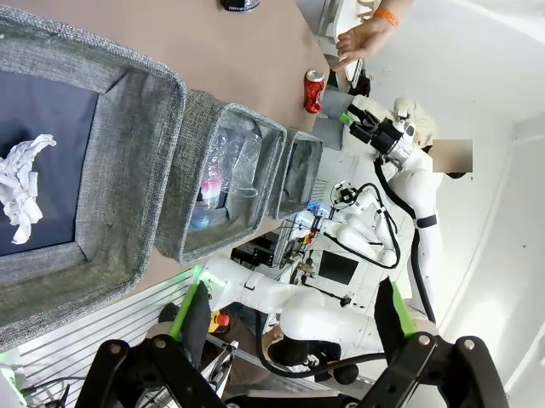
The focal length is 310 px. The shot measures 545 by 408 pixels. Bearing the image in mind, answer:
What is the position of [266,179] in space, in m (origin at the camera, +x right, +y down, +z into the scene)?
(-0.018, -0.057, 0.614)

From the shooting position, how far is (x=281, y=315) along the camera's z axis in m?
0.854

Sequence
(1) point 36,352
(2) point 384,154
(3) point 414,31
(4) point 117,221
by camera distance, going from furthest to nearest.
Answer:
(3) point 414,31
(2) point 384,154
(1) point 36,352
(4) point 117,221

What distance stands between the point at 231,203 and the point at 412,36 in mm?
2516

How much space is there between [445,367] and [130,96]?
32.7 centimetres

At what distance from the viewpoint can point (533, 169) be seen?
90.33 inches

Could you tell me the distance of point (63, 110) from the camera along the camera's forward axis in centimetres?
22.4

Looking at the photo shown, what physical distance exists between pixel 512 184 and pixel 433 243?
295.8 cm

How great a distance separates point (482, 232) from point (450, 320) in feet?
3.703

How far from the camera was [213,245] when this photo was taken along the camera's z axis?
0.488m

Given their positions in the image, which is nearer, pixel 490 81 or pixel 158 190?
pixel 158 190

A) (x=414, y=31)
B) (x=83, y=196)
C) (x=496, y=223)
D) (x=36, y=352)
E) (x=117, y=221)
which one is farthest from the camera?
(x=496, y=223)

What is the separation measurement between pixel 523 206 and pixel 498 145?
3.427ft

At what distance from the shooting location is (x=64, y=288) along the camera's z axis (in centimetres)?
24.6

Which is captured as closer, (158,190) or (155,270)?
(158,190)

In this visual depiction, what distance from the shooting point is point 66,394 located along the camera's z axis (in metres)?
0.458

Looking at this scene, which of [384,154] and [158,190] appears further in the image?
[384,154]

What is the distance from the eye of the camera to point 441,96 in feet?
10.505

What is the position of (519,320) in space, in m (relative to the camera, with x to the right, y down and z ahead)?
(1.942, 0.889, 1.784)

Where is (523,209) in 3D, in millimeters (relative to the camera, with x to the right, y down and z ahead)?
(2435, 10, 2331)

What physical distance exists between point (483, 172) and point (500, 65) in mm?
1601

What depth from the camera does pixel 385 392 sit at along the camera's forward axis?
71mm

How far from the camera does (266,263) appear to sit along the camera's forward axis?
7.165 ft
